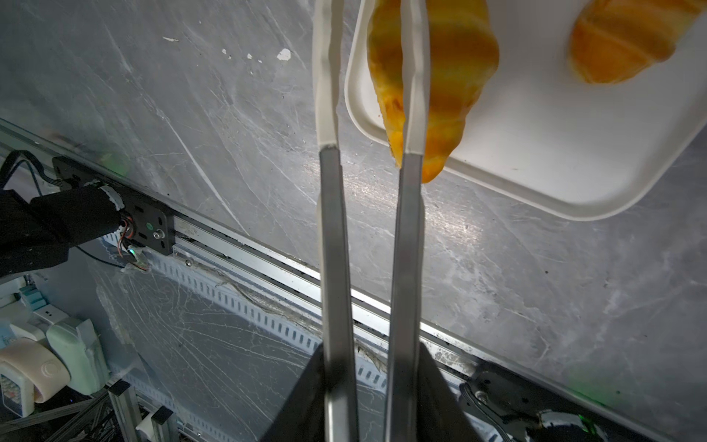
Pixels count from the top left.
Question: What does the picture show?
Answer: A robot gripper's two long fingers reach over a grey marbled surface towards golden, croissant-like pastries and a white tray, with metal rails and equipment nearby.

Question: depth check: point (527, 300) beyond point (605, 183)? (yes/no)
Answer: yes

Question: Estimate how far from the lens point (243, 90) is.
Answer: 0.236 m

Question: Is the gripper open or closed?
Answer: The gripper looks partly open, with a gap between its fingers.

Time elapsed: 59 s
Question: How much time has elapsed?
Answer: 59 seconds have elapsed.

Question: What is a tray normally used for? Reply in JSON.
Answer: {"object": "tray", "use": "holding, carrying or serving items such as food"}

Question: Tell me which of point (150, 53) and point (181, 197) is more distant from the lens.
Answer: point (181, 197)

Question: Could you estimate how far the croissant at (451, 76) is from the camera?
Answer: 0.125 m

